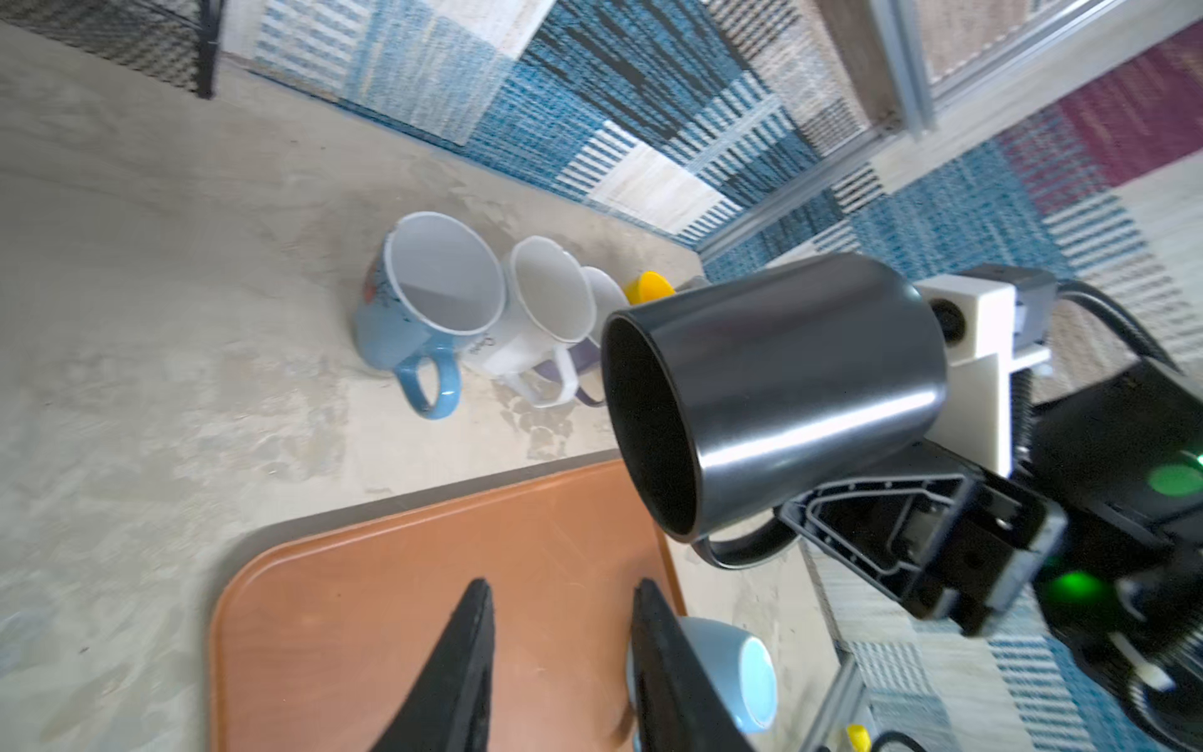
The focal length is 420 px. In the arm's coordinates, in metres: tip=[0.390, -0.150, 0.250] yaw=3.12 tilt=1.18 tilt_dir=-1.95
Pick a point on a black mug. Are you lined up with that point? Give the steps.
Black mug: pixel (774, 377)
Going straight down, the gripper lands at: (305, 639)
Gap right in the image ≈ 0.048 m
Gap up in the image ≈ 0.057 m
Image right, in the arm's axes = (cos(yaw), sin(yaw)) = (cos(3.12), sin(3.12)) = (-1.000, 0.022)
Image up, in the arm's axes = (-sin(yaw), cos(yaw)) = (-0.022, -1.000)
Move = gap right × image right + gap up × image up = 0.048 × (-1.000, 0.022) + 0.057 × (-0.022, -1.000) = (-0.049, -0.056) m
Target = tip + move = (0.390, -0.150) + (-0.049, -0.056) = (0.341, -0.206) m
Distance to move = √((-0.049)² + (-0.056)²) = 0.074 m
Lined up (within 0.02 m)? 0.074 ≥ 0.02, so no
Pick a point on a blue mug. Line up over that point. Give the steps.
Blue mug: pixel (403, 335)
Going straight down, the gripper lands at: (305, 639)
Gap right in the image ≈ -0.011 m (as if seen from straight overhead; perspective puts the point's pixel right of the landing spot)
Gap up in the image ≈ 0.147 m
Image right, in the arm's axes = (cos(yaw), sin(yaw)) = (cos(3.12), sin(3.12)) = (-1.000, 0.022)
Image up, in the arm's axes = (-sin(yaw), cos(yaw)) = (-0.022, -1.000)
Move = gap right × image right + gap up × image up = -0.011 × (-1.000, 0.022) + 0.147 × (-0.022, -1.000) = (0.008, -0.147) m
Target = tip + move = (0.390, -0.150) + (0.008, -0.147) = (0.398, -0.297) m
Distance to move = √(0.008² + (-0.147)²) = 0.147 m
Already lined up (within 0.02 m)? 0.147 ≥ 0.02, so no
